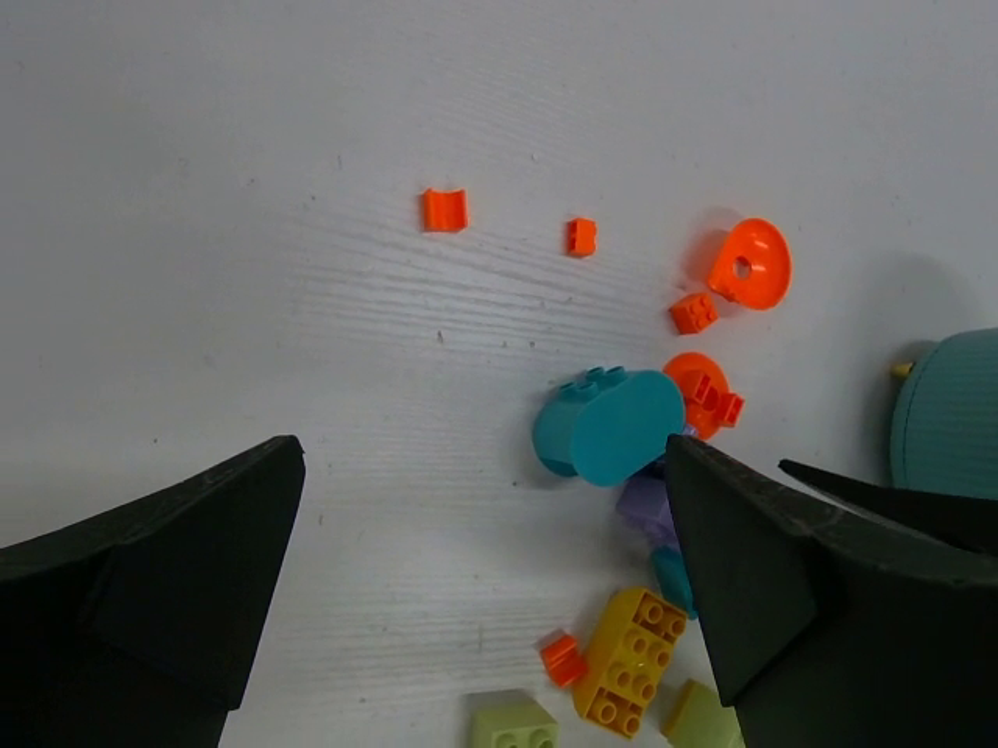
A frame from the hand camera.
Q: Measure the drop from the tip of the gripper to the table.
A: 10.7 centimeters
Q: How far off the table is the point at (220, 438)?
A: 0.0 centimeters
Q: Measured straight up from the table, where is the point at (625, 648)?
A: 1.9 centimeters
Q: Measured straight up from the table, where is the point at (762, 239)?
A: 1.7 centimeters
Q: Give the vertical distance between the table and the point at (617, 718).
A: 1.9 centimeters
